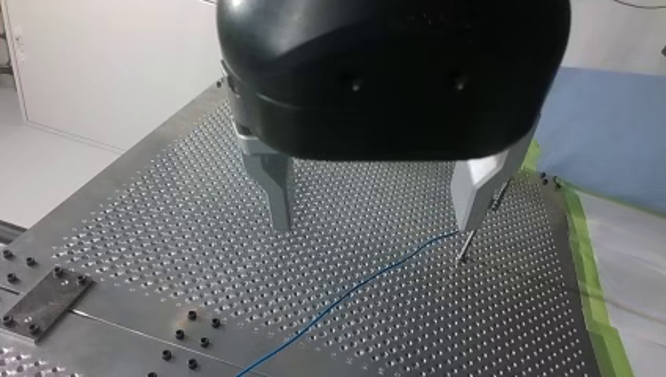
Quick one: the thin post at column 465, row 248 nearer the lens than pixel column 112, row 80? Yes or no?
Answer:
yes
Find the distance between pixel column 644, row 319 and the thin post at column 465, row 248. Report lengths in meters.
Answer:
approx 0.306 meters
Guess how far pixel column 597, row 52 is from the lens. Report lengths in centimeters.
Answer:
Somewhere near 149.8 centimeters.
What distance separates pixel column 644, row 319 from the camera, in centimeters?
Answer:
76.4 centimeters from the camera.
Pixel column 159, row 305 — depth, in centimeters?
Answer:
58.0 centimeters from the camera.
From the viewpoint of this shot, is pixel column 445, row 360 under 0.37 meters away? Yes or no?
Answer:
no
